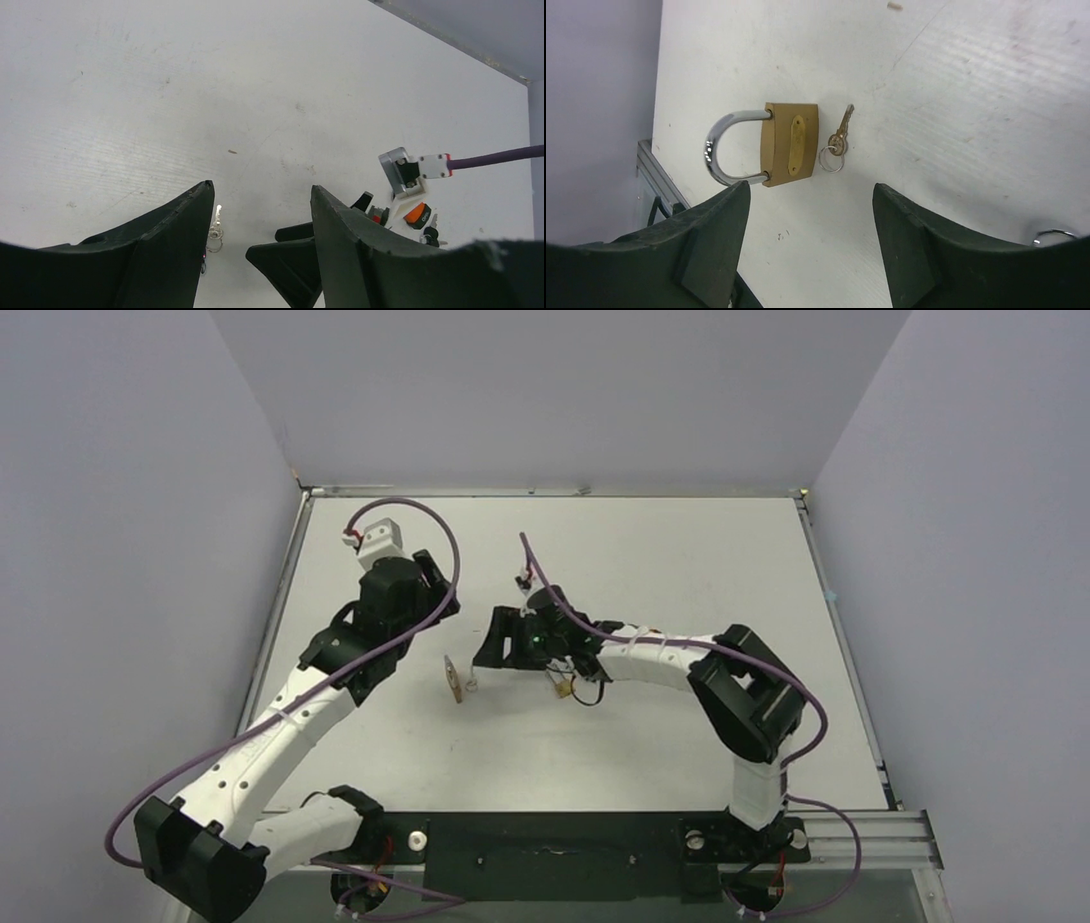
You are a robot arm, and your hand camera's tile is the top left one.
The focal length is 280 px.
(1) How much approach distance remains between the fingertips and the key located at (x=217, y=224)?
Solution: 3.1 in.
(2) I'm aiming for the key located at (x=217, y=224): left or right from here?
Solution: Left.
